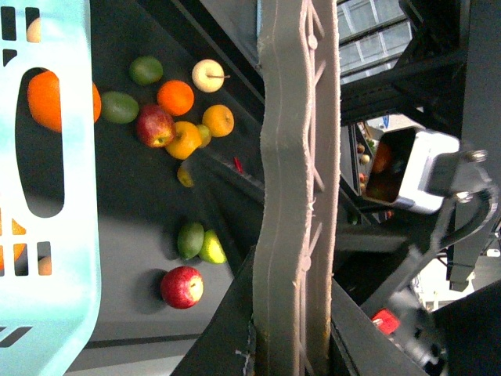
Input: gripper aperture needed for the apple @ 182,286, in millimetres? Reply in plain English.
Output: Measured across, the apple @ 182,286 comes to 80 millimetres.
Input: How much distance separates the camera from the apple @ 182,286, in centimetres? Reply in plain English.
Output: The apple @ 182,286 is at a depth of 57.8 centimetres.
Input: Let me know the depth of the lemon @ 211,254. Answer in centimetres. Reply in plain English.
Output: The z-distance from the camera to the lemon @ 211,254 is 68.5 centimetres.
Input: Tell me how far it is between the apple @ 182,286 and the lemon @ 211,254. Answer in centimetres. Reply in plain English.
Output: Measured point to point, the apple @ 182,286 and the lemon @ 211,254 are 12.1 centimetres apart.
